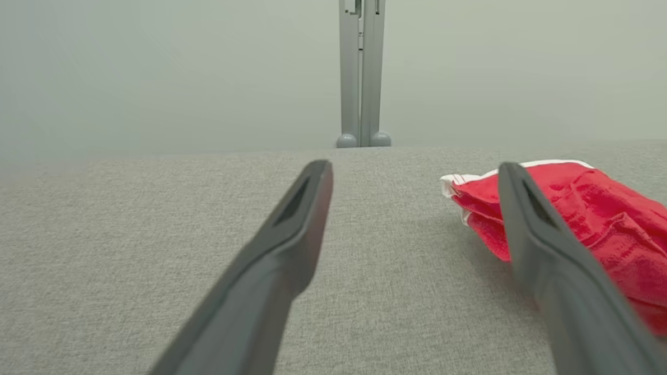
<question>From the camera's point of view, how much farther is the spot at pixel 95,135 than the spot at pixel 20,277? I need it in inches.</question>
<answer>18.2 in</answer>
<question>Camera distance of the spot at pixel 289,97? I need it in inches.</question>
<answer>29.3 in</answer>
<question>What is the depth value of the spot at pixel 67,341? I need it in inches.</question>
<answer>10.1 in</answer>
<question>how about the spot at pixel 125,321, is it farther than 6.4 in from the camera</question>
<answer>yes</answer>
